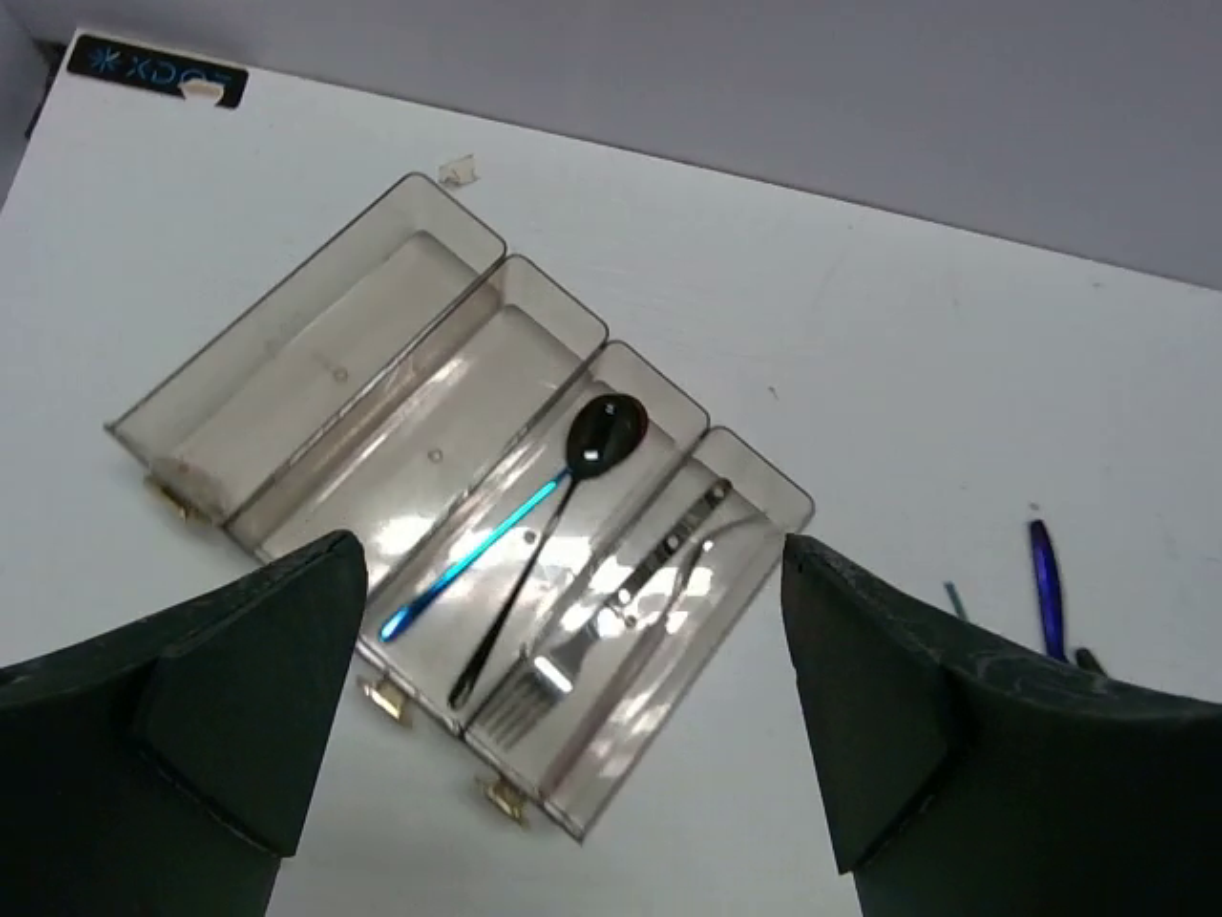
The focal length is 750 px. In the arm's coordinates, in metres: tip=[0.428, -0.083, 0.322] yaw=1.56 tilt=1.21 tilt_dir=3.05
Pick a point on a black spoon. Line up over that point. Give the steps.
Black spoon: at (608, 428)
Spot straight below the gripper: (479, 656)
Error right in the image ≈ 0.071 m
Error up in the image ≈ 0.136 m
Image right, in the arm's axes = (cos(yaw), sin(yaw)) = (cos(1.56), sin(1.56)) = (0.011, 1.000)
Image up, in the arm's axes = (-sin(yaw), cos(yaw)) = (-1.000, 0.011)
Move = error right × image right + error up × image up = 0.071 × (0.011, 1.000) + 0.136 × (-1.000, 0.011) = (-0.135, 0.072) m
Target = tip + move = (0.428, -0.083) + (-0.135, 0.072) = (0.293, -0.011) m
Length of the move = √((-0.135)² + 0.072²) = 0.153 m
Lined up already (within 0.02 m)? 0.153 ≥ 0.02, so no
